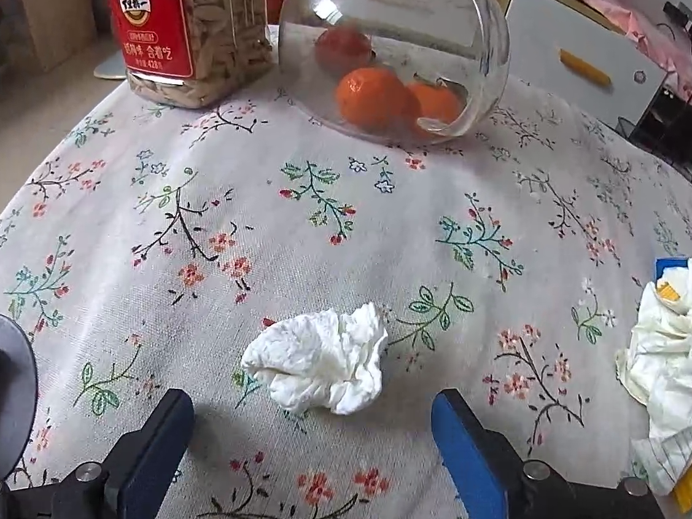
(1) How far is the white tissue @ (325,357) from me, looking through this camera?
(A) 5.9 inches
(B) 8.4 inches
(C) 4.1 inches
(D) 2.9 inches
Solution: (C) 4.1 inches
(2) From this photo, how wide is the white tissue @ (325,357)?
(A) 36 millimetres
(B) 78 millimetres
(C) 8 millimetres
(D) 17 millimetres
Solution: (A) 36 millimetres
